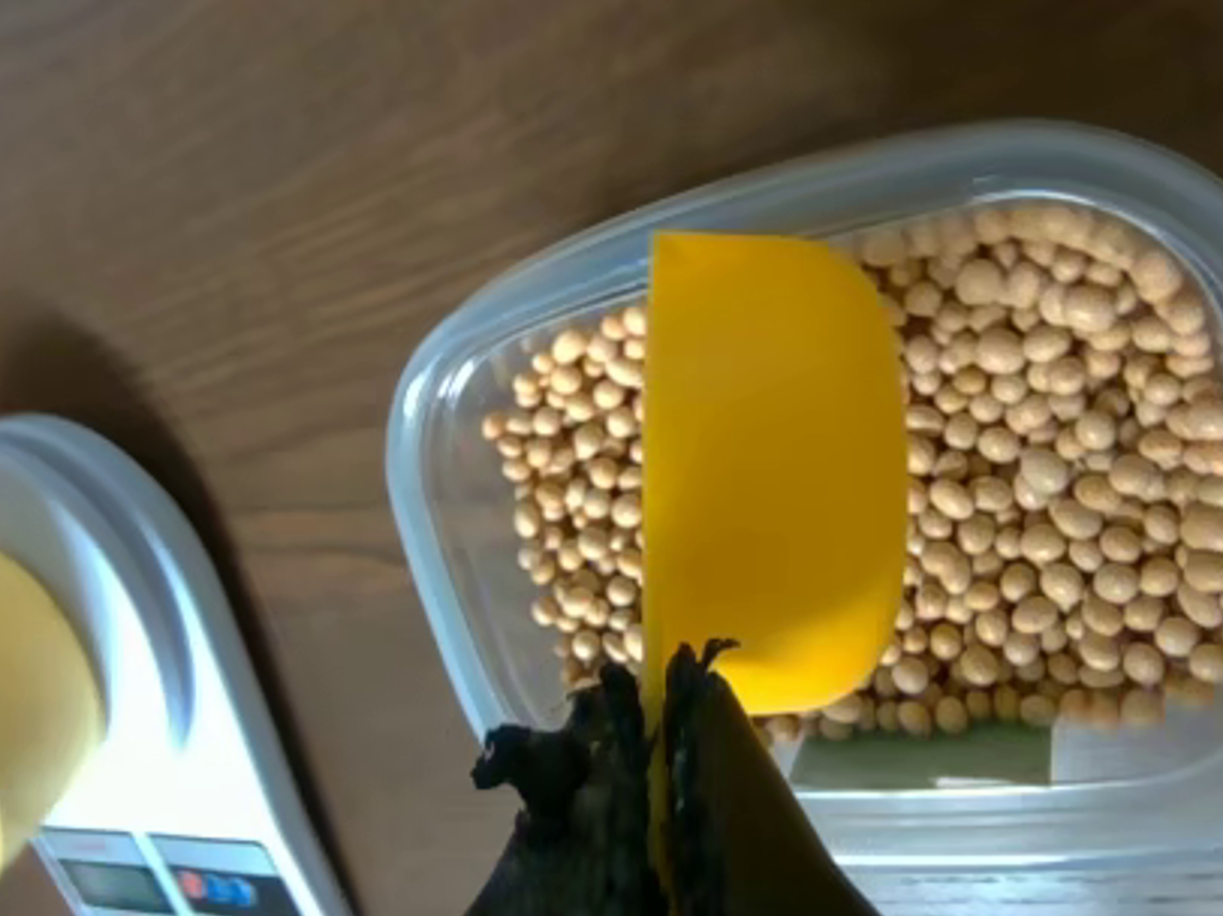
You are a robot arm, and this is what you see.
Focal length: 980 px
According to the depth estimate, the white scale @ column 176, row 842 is 358mm from the camera.
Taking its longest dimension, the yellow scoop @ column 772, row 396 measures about 59mm.
